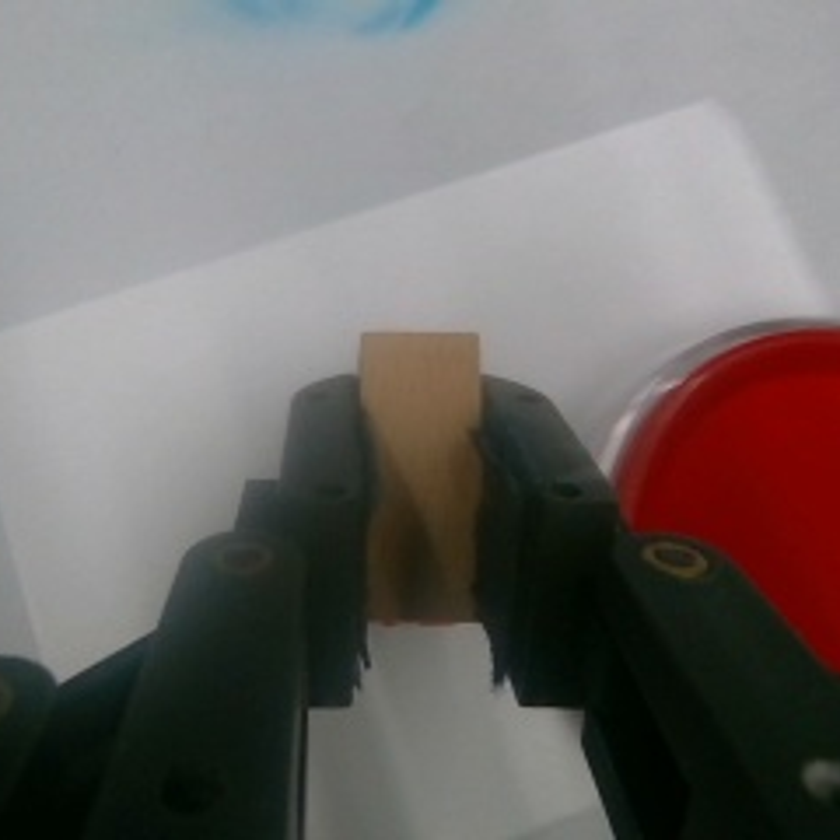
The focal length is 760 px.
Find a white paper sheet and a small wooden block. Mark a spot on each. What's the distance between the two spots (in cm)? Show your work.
White paper sheet: pixel (138, 421), depth ≈ 12.5 cm
Small wooden block: pixel (418, 460), depth ≈ 9.4 cm
Offset in the image plane ≈ 4.4 cm
Depth offset = 12.5 − 9.4 = 3.1 cm
Straight-line distance = √(offset in the image plane² + depth offset²) = √(4.4² + 3.1²) = 5.4 cm
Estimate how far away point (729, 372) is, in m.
0.116
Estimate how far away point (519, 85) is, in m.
0.144
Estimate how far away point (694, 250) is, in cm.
13.7
